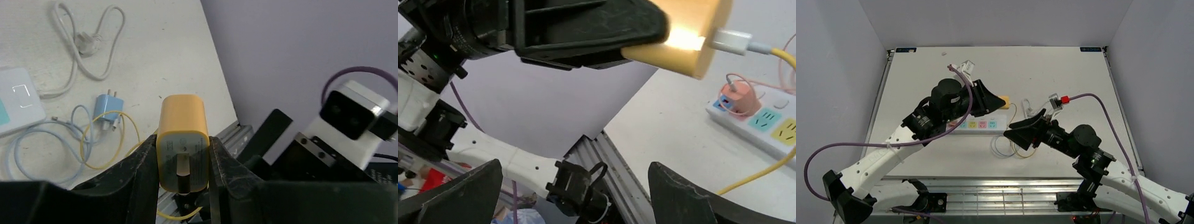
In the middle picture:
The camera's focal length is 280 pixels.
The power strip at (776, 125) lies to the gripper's right.
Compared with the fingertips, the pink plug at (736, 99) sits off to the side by 22 cm right.
